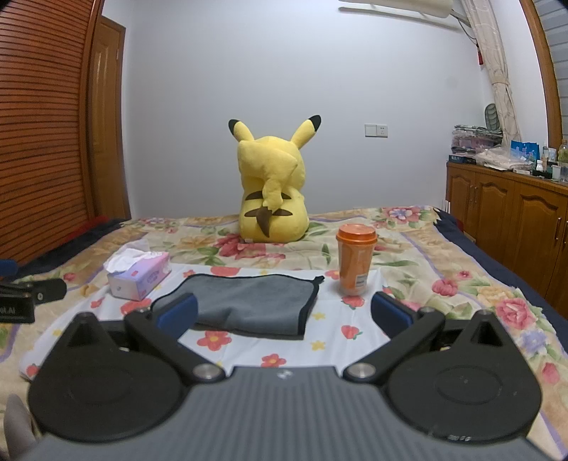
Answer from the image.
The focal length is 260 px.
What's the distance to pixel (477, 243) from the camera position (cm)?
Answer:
136.2 centimeters
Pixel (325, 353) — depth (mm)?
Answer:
357 millimeters
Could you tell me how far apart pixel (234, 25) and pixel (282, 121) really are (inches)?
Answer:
34.6 inches
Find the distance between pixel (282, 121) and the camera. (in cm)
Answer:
170.3 centimeters
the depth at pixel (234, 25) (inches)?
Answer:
57.9 inches
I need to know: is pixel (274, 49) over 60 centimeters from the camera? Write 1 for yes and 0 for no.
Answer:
1
